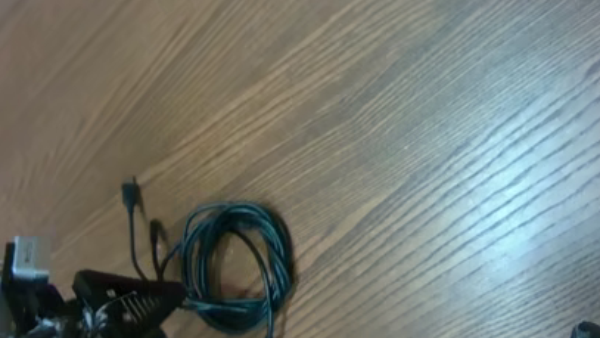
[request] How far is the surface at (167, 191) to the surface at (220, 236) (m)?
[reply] 0.089 meters
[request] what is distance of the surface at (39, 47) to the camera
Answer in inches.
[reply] 26.7 inches
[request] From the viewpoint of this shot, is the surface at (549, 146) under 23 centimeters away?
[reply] no
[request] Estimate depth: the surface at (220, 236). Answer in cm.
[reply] 47.2 centimeters
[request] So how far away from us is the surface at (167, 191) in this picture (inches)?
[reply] 20.4 inches
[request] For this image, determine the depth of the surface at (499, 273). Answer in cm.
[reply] 33.2 centimeters
